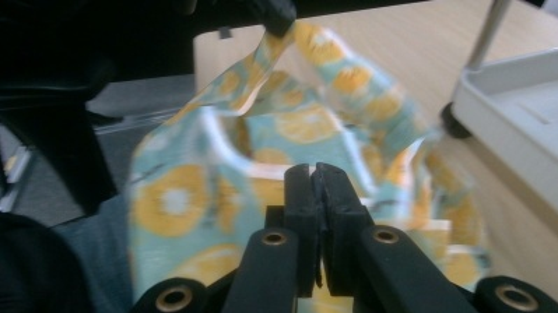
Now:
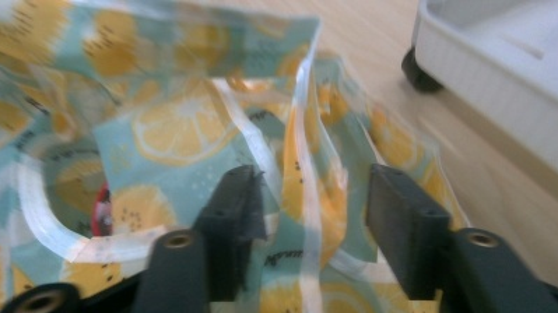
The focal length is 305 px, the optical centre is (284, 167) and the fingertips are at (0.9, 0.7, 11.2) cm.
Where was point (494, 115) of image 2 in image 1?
[509, 161]
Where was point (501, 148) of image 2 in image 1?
[511, 187]
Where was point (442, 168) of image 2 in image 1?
[474, 200]
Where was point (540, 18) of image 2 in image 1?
[550, 96]
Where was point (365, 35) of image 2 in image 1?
[412, 87]
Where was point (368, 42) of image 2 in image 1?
[414, 93]
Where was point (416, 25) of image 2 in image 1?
[455, 87]
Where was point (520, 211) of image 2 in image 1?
[521, 234]
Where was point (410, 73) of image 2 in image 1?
[447, 121]
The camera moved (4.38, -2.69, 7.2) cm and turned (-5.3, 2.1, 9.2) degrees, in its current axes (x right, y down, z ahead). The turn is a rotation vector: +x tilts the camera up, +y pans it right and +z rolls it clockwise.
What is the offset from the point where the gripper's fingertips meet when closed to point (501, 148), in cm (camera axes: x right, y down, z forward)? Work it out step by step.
Match in image 1: (511, 187)
Lens distortion: small
Without the rotation = (511, 187) rotated by (5.3, -2.1, -9.2) degrees = (493, 124)
Parallax in y = 124 - 148 = -24 px
Pixels from centre = 124 - 167 = -43 px
Depth = (focal length * move down - pixels from centre * move ahead) / parallax = (305 * (-2.69) - (-43) * 7.2) / (-24) = (-820.45 - (-309.6)) / (-24) = -510.85 / (-24) = 21.3 cm
Right of the camera = (x - centre x) * depth / focal length = (501 - 284) * 21.3 / 305 = 15.2 cm
Down from the camera = (y - centre y) * depth / focal length = (148 - 167) * 21.3 / 305 = -1.3 cm
Offset = (right, down, depth) - fingertips = (15.2, -1.3, 21.3) - (0.9, 0.7, 11.2) = (14.3, -2.0, 10.1) cm
Between the fingers? no
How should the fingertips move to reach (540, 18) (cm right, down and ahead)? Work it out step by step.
Match in image 1: (550, 96)
Lens distortion: small, but the point shifts too little to triangulate reliably
Depth by eye: about 22.5 cm
Right of the camera: about 19.0 cm
Down from the camera: about -11.1 cm
Offset = (right, down, depth) - fingertips = (19.0, -11.1, 22.5) - (0.9, 0.7, 11.2) = (18.1, -11.8, 11.3) cm
Between the fingers? no
